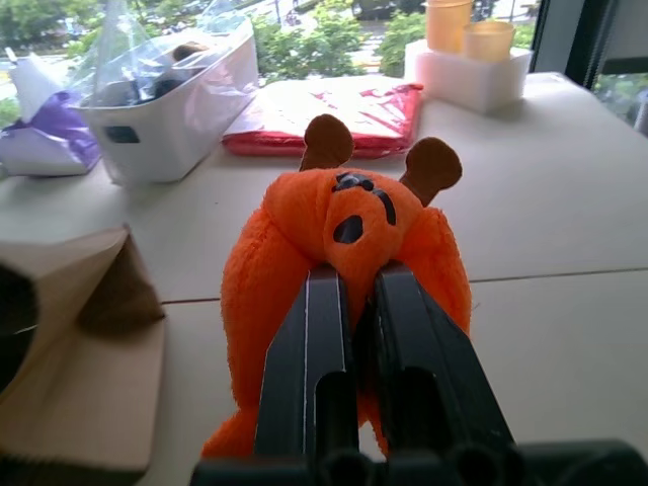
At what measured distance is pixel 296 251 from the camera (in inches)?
4.17

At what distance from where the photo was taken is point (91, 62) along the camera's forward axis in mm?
429

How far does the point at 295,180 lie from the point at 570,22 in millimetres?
820

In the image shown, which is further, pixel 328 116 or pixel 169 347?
pixel 169 347

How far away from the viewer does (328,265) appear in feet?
0.319

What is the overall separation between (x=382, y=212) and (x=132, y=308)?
231mm

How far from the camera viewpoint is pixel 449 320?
0.071 meters

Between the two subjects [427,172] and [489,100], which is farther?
[489,100]

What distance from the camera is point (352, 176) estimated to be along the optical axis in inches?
4.28

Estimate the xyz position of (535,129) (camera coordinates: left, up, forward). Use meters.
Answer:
(-0.248, 0.130, 0.454)

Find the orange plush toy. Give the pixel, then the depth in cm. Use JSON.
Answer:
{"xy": [340, 264], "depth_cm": 9.2}

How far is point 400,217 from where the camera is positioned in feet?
0.334

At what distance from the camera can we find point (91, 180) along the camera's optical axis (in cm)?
48.2

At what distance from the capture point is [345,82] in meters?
0.548

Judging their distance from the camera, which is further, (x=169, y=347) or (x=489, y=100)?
(x=489, y=100)

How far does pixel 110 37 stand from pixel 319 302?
0.476 meters

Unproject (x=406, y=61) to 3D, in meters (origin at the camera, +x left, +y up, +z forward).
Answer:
(-0.123, 0.253, 0.556)

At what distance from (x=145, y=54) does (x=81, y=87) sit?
0.080m
